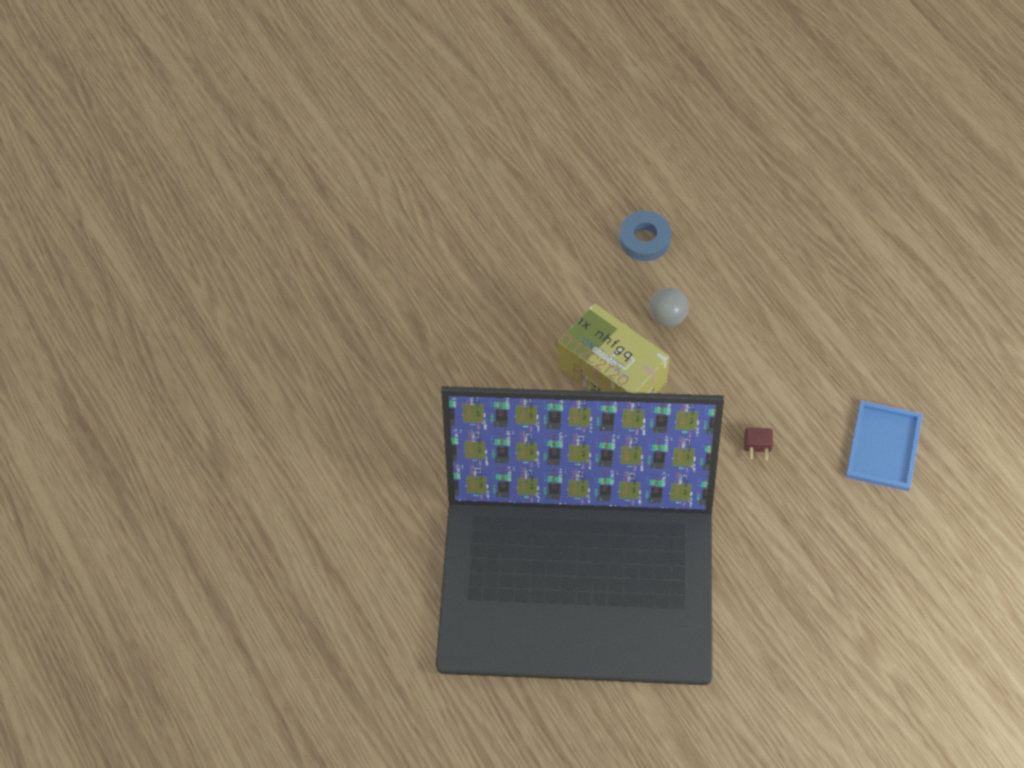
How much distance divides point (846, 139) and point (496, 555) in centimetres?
80.5

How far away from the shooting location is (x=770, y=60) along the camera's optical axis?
236.6cm

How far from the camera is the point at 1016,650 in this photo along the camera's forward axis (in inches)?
75.83

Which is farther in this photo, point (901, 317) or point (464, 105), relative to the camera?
point (464, 105)

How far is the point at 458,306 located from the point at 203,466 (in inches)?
15.79

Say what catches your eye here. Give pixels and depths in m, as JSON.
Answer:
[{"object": "plug", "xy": [758, 441], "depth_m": 2.043}, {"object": "laptop", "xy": [579, 534], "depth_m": 2.004}]

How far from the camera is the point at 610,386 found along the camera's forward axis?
2057 millimetres

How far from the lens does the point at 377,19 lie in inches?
95.63

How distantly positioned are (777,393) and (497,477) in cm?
39.5

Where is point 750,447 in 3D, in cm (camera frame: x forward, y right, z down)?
(205.1, 30.3, 8.1)

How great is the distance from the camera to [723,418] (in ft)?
6.849

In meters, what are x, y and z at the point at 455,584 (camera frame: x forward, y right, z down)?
(1.977, -0.069, 0.246)

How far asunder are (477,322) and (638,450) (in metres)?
0.345

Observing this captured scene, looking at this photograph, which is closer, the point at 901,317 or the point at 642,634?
the point at 642,634

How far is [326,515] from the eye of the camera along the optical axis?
2041mm

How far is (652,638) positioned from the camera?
6.351 feet

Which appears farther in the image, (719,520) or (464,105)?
(464,105)

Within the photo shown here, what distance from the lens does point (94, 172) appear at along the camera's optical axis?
2.310 m
